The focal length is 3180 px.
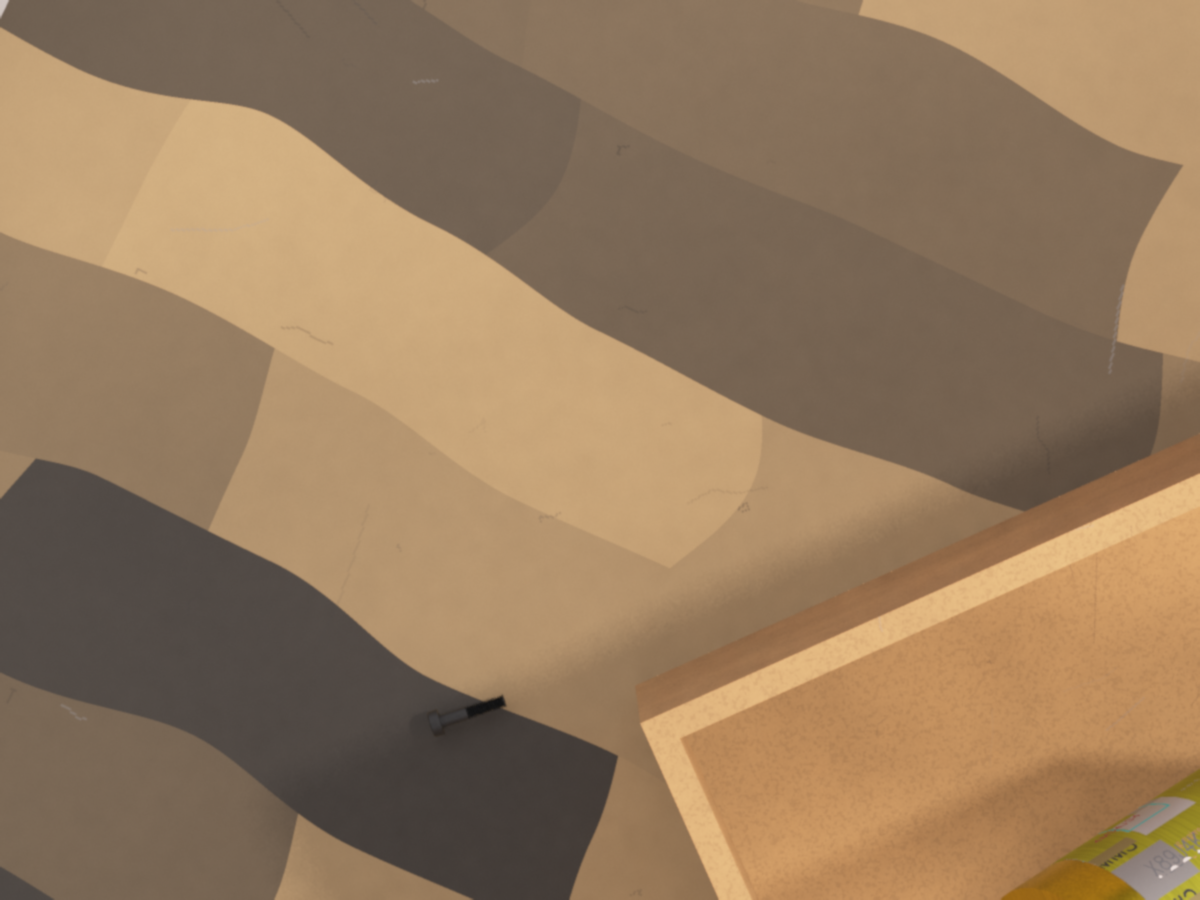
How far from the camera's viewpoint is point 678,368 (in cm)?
91.1

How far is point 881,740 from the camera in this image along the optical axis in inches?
35.75

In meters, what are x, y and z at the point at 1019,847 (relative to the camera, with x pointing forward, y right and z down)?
(0.908, 0.120, 0.113)

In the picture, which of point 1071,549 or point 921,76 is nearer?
point 1071,549

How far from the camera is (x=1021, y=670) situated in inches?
35.75

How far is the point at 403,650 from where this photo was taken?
91.1cm

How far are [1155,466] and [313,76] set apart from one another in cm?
26.2

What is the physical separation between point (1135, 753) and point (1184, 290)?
0.133 metres

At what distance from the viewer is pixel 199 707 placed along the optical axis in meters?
0.911

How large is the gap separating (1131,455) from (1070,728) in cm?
8.0

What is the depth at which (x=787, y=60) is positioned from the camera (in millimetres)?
911

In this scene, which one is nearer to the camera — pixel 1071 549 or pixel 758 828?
pixel 1071 549

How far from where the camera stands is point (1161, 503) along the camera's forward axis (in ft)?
2.595

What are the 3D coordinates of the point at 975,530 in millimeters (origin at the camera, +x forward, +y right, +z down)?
(911, 108, 23)

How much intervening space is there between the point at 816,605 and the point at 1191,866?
15.8 centimetres

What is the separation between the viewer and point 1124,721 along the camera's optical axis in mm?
908
